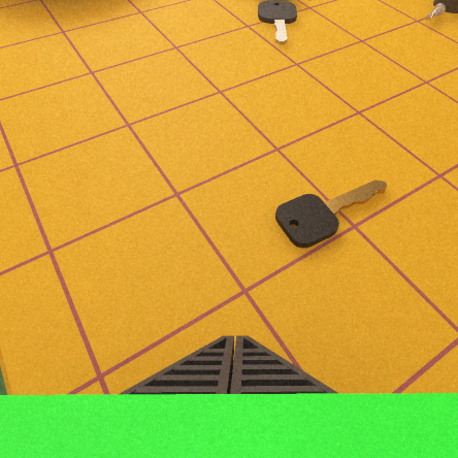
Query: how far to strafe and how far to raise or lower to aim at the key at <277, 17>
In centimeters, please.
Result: Right 2.5 cm, up 16.1 cm
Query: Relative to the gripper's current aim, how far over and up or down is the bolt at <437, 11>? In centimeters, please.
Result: Right 14.2 cm, up 16.8 cm
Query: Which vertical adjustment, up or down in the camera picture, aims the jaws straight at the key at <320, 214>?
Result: Up
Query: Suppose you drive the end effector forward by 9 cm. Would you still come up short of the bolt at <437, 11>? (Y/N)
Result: Y
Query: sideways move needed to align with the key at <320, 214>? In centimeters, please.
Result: Right 3.5 cm
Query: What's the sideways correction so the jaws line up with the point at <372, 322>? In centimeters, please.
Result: Right 4.9 cm
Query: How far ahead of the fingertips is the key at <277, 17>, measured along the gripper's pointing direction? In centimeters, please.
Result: 16.7 cm
